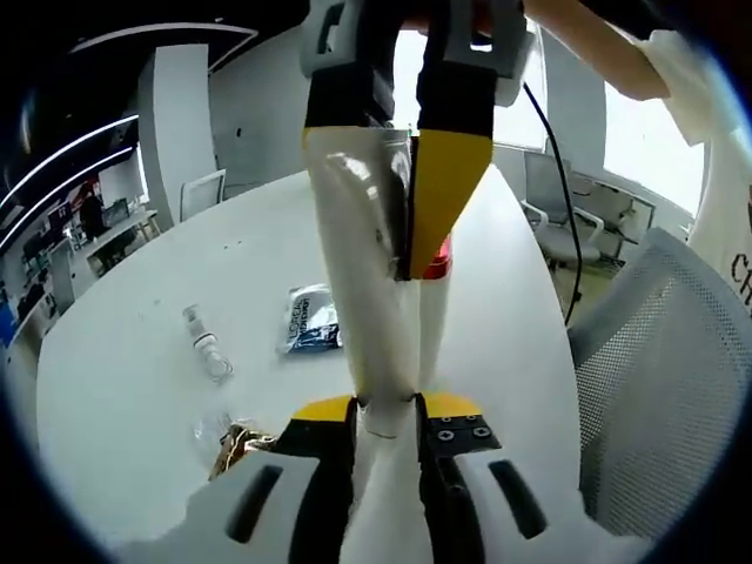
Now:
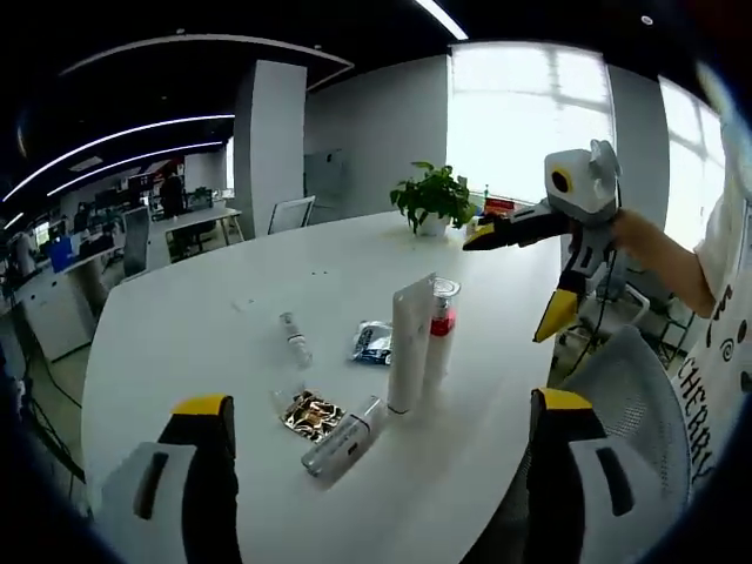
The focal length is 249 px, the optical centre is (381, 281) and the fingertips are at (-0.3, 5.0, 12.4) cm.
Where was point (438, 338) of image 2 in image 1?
[434, 286]
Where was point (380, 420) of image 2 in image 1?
[364, 443]
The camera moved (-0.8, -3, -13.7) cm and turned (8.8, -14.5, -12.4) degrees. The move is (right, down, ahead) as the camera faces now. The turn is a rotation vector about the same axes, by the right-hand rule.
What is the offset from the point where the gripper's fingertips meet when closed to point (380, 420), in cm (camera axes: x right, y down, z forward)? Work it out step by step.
Same point in image 1: (364, 443)
Lens distortion: large, but it has little effect on this depth
Without the rotation = (364, 443) rotated by (-8.8, 14.5, 12.4) degrees = (386, 501)
Disparity in y = 501 − 420 = 81 px
Pixels from centre = 501 − 281 = 220 px
Depth = (focal length × move down − pixels from centre × move ahead) ÷ disparity = (249 × (-3) − 220 × (-13.7)) ÷ 81 = (-747 − (-3014)) ÷ 81 = 2267 ÷ 81 = 28.0 cm
Right of the camera ≈ -0.2 cm
Down from the camera ≈ 17.5 cm
From the fingertips = (right, down, depth) − fingertips = (-0.2, 17.5, 28.0) − (-0.3, 5.0, 12.4) = (0.1, 12.5, 15.6) cm
Between the fingers? no
